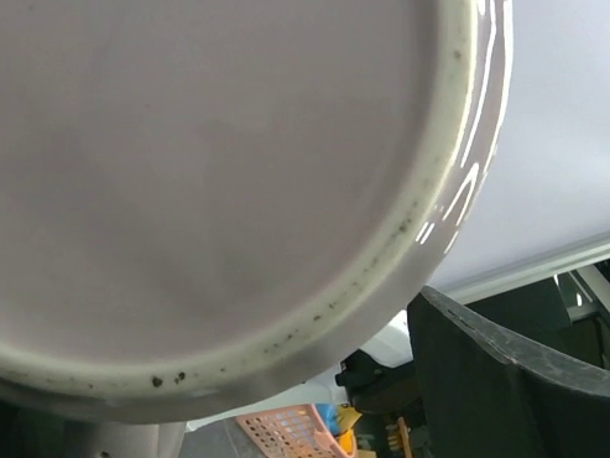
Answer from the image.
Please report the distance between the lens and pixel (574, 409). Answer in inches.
3in or so.

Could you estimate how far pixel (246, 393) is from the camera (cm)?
Estimated at 6cm.

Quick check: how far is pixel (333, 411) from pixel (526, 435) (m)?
Around 1.08m.

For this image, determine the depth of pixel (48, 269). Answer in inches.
It's 2in away.

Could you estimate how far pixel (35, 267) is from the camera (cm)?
That's 6cm.

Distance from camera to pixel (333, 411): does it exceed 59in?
no

